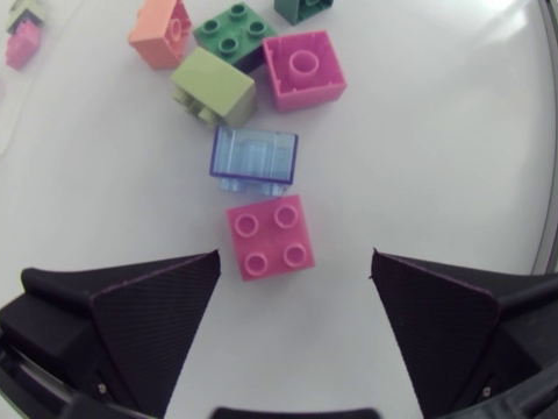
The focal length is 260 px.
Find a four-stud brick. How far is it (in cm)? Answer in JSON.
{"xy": [272, 236], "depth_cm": 10.5}
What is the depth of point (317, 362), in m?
0.122
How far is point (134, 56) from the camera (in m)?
0.122
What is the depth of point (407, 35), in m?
0.137
